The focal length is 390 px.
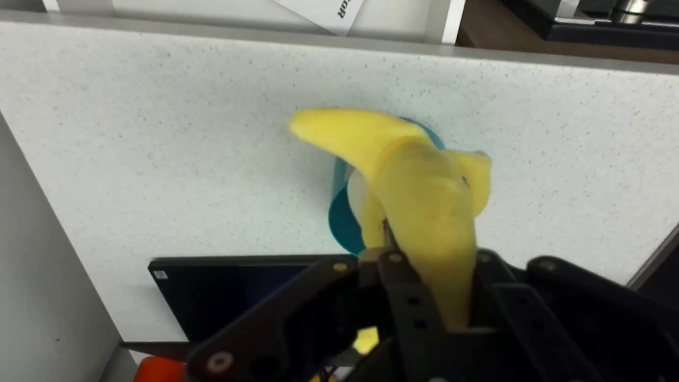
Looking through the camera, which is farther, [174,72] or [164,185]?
[164,185]

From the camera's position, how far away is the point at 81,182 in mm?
418

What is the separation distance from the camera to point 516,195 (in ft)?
1.330

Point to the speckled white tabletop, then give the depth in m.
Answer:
(185,175), 0.405 m

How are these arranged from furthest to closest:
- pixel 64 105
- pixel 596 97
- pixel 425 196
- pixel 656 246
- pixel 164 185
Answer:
pixel 656 246 > pixel 164 185 > pixel 64 105 > pixel 596 97 > pixel 425 196

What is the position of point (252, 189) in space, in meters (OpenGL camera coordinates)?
(-0.094, 0.002, -0.414)

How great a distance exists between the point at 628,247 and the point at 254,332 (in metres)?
0.502

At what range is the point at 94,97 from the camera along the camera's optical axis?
35.3 centimetres

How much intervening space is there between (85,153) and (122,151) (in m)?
0.039

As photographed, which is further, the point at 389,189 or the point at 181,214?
the point at 181,214

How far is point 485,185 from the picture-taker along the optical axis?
0.178 m

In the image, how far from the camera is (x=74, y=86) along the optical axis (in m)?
0.347

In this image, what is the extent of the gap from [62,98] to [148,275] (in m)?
0.254

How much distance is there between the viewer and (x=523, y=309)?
0.310 ft

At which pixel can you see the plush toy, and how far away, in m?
(424,186), 0.143 m

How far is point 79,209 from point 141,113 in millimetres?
168

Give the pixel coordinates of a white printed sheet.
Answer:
[329, 13]

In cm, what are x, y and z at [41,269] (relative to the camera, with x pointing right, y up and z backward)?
(-40.6, -10.6, -52.9)

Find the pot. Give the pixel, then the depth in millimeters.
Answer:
[344, 228], 333 millimeters

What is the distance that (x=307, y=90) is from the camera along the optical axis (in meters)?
0.339

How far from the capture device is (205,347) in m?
0.089
